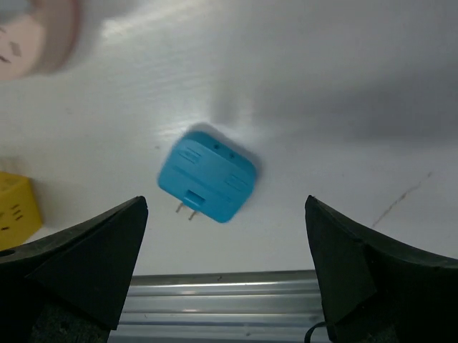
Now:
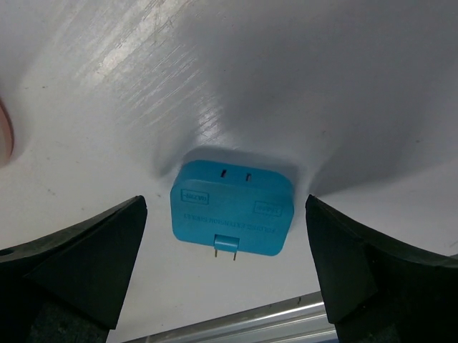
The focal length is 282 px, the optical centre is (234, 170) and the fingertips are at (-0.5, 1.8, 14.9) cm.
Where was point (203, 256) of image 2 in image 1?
[168, 208]
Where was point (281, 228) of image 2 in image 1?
[238, 201]
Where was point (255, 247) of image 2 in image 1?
[211, 211]
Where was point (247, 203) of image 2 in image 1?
[224, 173]
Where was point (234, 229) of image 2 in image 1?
[204, 190]
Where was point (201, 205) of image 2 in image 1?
[190, 162]
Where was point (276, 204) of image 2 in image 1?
[243, 181]
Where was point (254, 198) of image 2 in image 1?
[230, 171]
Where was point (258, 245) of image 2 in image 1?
[215, 210]
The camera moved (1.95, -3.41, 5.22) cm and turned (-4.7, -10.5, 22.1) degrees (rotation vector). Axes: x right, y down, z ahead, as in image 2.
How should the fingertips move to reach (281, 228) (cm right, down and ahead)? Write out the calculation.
Same point in image 1: (238, 201)
Lens distortion: small
Without the rotation = (238, 201) rotated by (4.7, 10.5, -22.1) degrees = (296, 165)
Disparity in y = 165 - 228 = -63 px
Pixels from centre = 165 - 170 = -5 px
Depth = (focal length * move down - pixels from centre * move ahead) / disparity = (282 * (-3.41) - (-5) * 5.22) / (-63) = (-961.62 - (-26.1)) / (-63) = -935.52 / (-63) = 14.8 cm
Right of the camera = (x - centre x) * depth / focal length = (281 - 234) * 14.8 / 282 = 2.5 cm
Down from the camera = (y - centre y) * depth / focal length = (228 - 170) * 14.8 / 282 = 3.0 cm
From the fingertips = (right, down, depth) - fingertips = (2.5, 3.0, 14.8) - (-0.5, 1.8, 14.9) = (3.0, 1.2, -0.1) cm
Would closing now pinch that exact spot? maybe
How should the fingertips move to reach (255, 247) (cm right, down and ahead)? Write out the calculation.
Same point in image 1: (211, 211)
Lens distortion: small
Without the rotation = (211, 211) rotated by (4.7, 10.5, -22.1) degrees = (274, 184)
Disparity in y = 184 - 247 = -63 px
Pixels from centre = 184 - 170 = 14 px
Depth = (focal length * move down - pixels from centre * move ahead) / disparity = (282 * (-3.41) - 14 * 5.22) / (-63) = (-961.62 - 73.08) / (-63) = -1034.7 / (-63) = 16.4 cm
Right of the camera = (x - centre x) * depth / focal length = (255 - 234) * 16.4 / 282 = 1.2 cm
Down from the camera = (y - centre y) * depth / focal length = (247 - 170) * 16.4 / 282 = 4.5 cm
From the fingertips = (right, down, depth) - fingertips = (1.2, 4.5, 16.4) - (-0.5, 1.8, 14.9) = (1.7, 2.7, 1.5) cm
Would closing now pinch that exact spot? no
